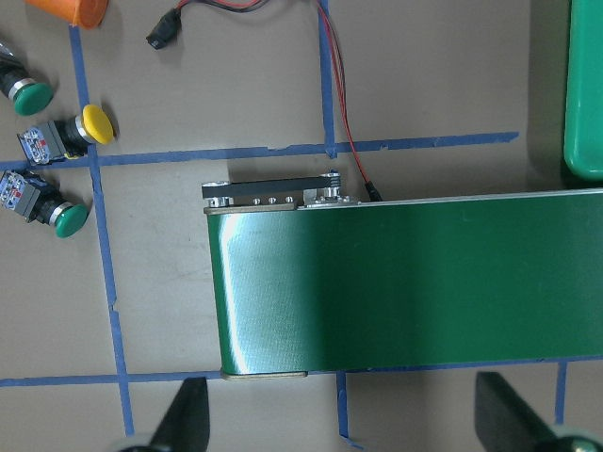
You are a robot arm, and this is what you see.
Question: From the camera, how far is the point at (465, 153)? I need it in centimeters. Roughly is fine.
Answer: 44 centimeters

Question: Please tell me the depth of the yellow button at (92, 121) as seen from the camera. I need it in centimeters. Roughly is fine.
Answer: 41 centimeters

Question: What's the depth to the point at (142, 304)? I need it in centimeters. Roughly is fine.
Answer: 47 centimeters

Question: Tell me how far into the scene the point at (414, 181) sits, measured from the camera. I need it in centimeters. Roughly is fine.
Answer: 44 centimeters

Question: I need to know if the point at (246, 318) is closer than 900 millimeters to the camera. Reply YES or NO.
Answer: YES

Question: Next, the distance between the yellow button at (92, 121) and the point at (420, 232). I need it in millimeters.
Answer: 317 millimeters

